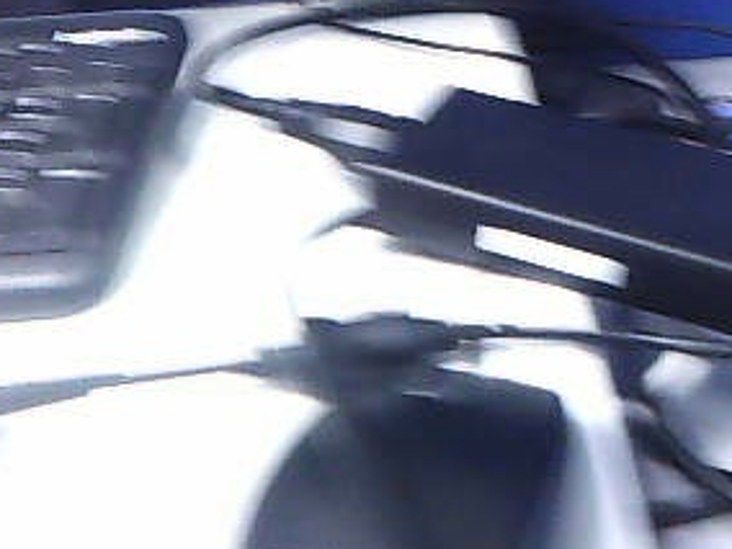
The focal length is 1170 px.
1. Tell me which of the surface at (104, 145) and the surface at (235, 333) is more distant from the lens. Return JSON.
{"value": "surface at (104, 145)"}
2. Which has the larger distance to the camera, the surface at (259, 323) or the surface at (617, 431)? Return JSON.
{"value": "surface at (259, 323)"}
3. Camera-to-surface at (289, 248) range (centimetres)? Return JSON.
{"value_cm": 35.7}
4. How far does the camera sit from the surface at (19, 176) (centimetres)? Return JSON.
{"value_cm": 36.7}
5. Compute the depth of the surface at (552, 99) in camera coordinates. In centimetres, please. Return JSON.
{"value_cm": 47.8}
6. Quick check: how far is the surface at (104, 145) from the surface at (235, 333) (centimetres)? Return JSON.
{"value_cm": 9.0}
